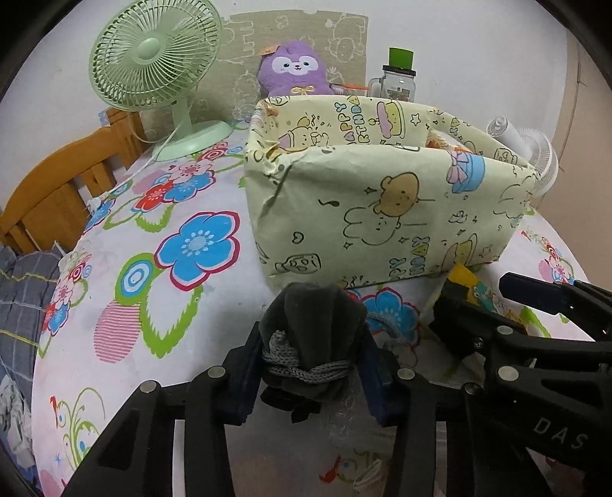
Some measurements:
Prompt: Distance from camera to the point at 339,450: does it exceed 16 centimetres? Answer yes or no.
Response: no

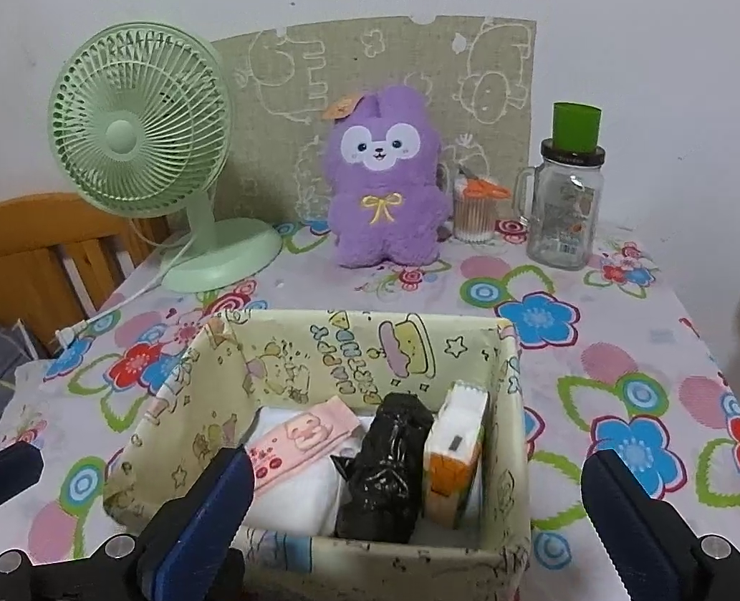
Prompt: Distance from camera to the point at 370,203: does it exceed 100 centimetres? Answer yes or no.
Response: no

